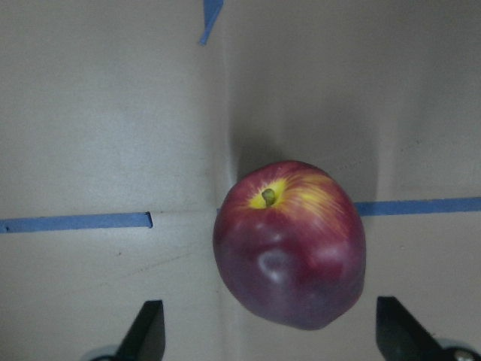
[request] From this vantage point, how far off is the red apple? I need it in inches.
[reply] 5.9
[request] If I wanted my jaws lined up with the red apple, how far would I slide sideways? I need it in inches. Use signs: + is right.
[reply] +0.3
